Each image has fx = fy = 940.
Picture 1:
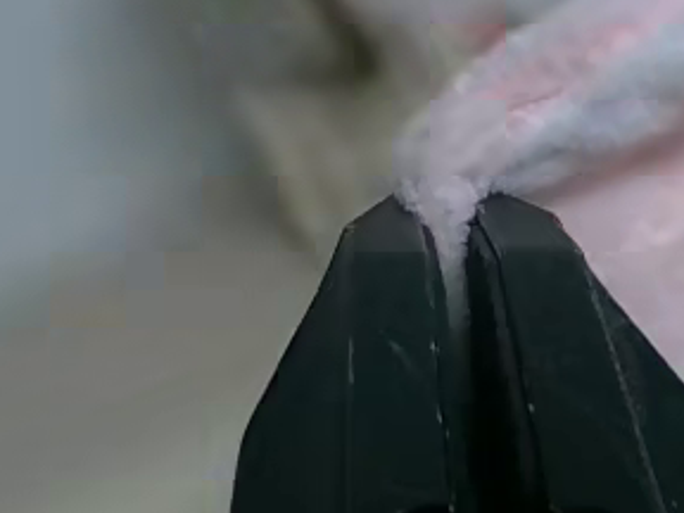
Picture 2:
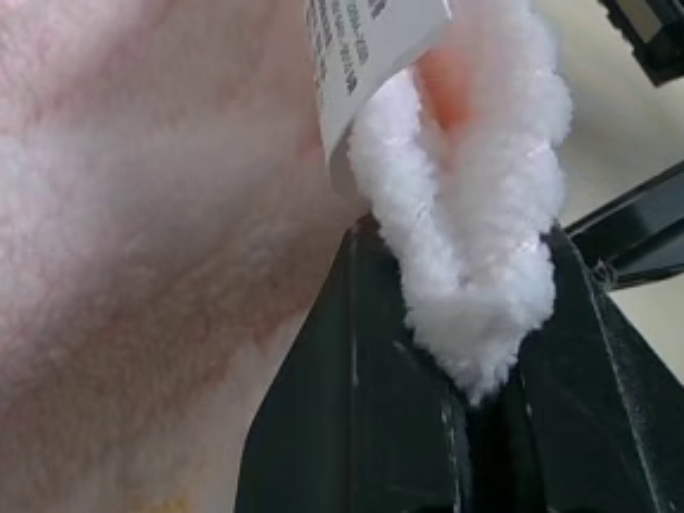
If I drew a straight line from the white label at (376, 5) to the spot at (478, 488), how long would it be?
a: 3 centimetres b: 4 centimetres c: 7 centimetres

b: 4 centimetres

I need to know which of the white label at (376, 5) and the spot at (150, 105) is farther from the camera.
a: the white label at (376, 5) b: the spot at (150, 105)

b: the spot at (150, 105)

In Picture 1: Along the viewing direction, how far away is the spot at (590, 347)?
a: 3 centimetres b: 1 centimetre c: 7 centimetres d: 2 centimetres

c: 7 centimetres

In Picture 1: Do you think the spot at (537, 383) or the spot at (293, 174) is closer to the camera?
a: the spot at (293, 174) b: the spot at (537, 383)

b: the spot at (537, 383)

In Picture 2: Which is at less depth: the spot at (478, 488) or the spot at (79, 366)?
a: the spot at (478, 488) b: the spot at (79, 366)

a: the spot at (478, 488)

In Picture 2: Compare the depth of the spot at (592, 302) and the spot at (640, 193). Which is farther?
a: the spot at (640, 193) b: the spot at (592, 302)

a: the spot at (640, 193)

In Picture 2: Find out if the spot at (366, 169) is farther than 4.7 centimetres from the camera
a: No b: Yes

b: Yes

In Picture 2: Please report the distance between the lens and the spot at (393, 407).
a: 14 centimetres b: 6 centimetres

b: 6 centimetres

